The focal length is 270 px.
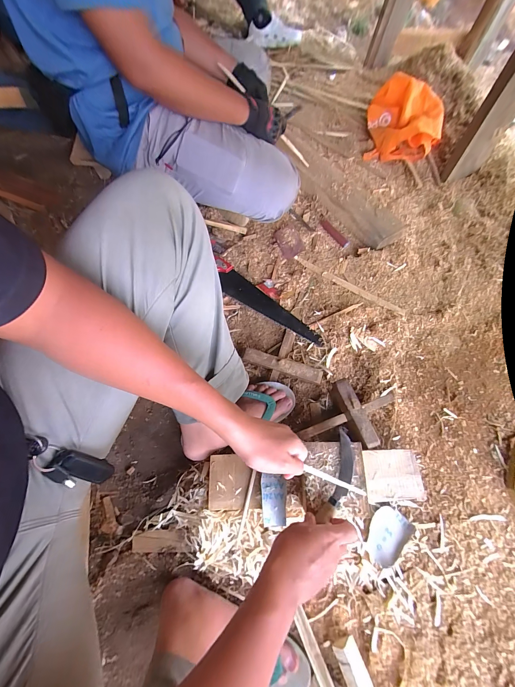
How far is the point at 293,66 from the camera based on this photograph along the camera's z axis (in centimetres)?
120.0

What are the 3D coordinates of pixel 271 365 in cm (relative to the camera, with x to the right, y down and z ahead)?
(3.3, 5.2, 63.2)

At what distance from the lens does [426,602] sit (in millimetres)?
479

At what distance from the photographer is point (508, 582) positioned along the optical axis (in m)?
0.505

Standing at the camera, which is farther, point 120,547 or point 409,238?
point 409,238

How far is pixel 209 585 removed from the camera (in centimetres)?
50.6

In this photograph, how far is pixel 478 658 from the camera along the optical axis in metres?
0.456

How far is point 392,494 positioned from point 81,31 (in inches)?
40.83

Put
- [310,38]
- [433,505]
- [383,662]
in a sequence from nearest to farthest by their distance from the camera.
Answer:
[383,662], [433,505], [310,38]

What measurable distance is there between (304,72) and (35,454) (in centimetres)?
164.2

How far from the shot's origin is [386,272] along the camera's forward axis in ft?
2.587

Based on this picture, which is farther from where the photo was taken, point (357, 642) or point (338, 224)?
point (338, 224)

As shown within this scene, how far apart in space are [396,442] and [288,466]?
37.3 centimetres

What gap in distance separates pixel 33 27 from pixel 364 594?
1.239 m

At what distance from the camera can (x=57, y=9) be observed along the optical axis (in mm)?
497

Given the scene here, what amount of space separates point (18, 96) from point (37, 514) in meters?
1.099

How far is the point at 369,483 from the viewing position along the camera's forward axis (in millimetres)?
519

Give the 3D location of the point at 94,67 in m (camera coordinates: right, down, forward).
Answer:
(-0.333, -0.563, 0.558)

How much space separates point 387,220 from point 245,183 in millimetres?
453

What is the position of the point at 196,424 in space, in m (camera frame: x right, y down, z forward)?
(-0.114, 0.152, 0.510)

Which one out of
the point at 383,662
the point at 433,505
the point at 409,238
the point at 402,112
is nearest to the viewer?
the point at 383,662

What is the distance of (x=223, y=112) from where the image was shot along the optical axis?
0.657 m

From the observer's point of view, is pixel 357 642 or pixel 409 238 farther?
pixel 409 238
